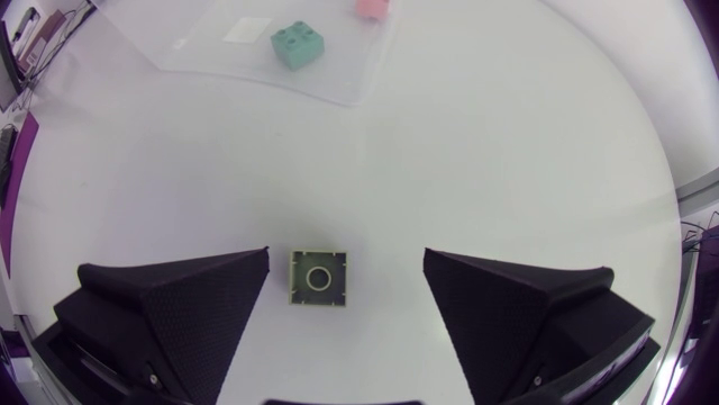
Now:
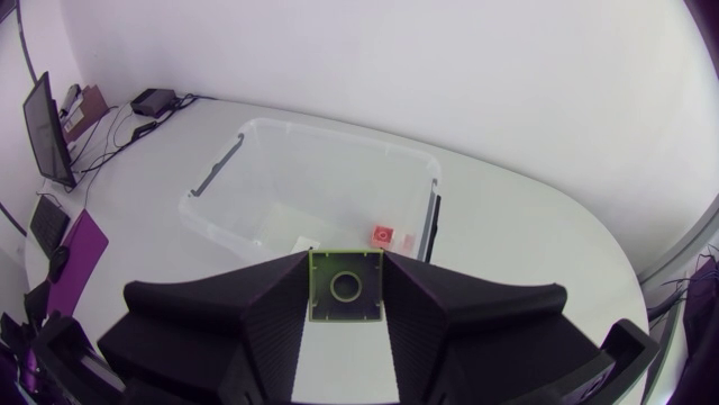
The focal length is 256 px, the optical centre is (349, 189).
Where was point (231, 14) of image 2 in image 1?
out of view
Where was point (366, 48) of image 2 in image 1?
out of view
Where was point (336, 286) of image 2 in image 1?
moved
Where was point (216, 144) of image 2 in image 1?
out of view
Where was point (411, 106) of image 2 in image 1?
out of view
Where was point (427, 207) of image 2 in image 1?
out of view
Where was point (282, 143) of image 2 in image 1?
out of view
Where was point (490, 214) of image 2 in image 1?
[529, 27]
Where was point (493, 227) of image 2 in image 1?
[537, 41]
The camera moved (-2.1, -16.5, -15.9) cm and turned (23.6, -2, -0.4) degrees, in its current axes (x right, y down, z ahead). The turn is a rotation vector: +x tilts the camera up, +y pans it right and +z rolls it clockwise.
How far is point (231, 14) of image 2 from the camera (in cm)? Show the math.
In image 1: out of view, so can't triangulate
Estimated depth: about 49.0 cm
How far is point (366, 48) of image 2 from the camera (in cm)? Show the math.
In image 1: out of view, so can't triangulate
Estimated depth: about 47.5 cm
